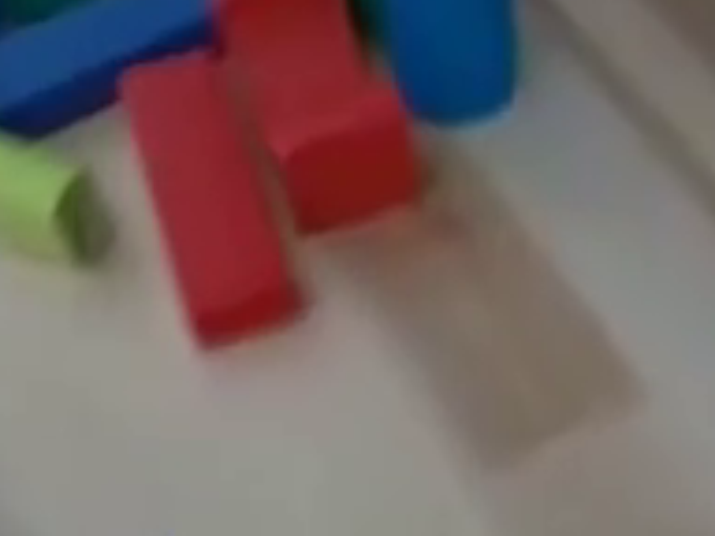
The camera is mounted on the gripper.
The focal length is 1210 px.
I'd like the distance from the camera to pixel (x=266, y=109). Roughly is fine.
~11 inches.
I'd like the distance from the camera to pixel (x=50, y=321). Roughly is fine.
~11 inches.
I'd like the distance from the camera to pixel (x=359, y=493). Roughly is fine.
~9 inches.
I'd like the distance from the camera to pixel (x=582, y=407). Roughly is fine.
~10 inches.
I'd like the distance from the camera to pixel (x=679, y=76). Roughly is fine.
~12 inches.
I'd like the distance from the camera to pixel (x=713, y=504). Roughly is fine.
~9 inches.
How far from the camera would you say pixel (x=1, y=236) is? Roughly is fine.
~11 inches.
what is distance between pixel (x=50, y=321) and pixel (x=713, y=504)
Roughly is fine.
~6 inches.
